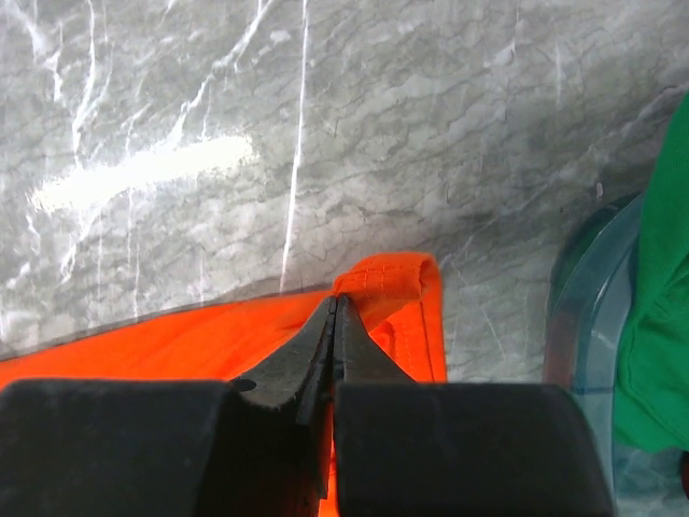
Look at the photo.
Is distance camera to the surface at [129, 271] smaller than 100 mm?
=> No.
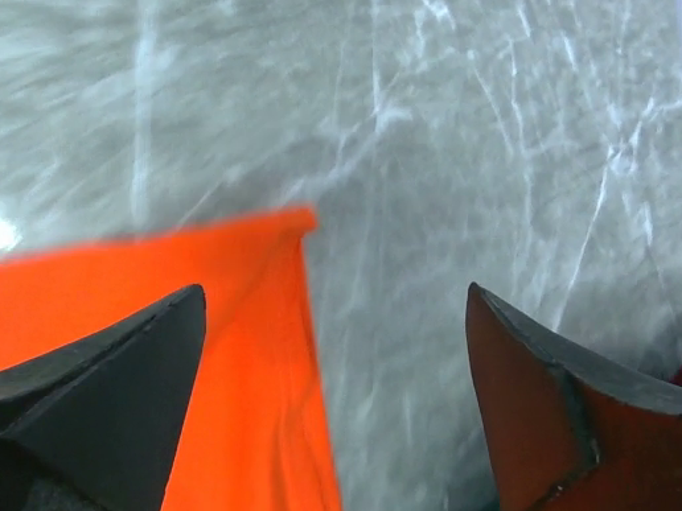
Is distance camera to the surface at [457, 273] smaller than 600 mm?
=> Yes.
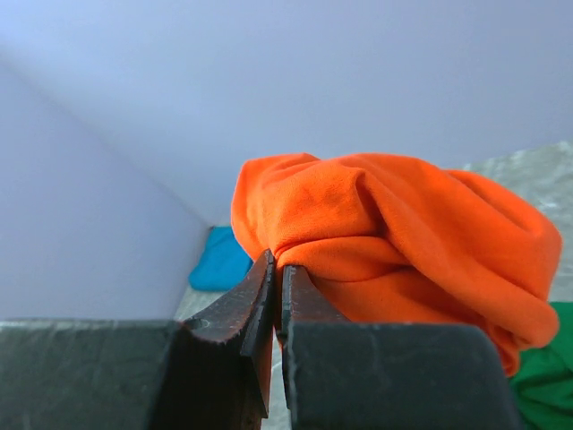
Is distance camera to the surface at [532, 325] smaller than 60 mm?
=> No.
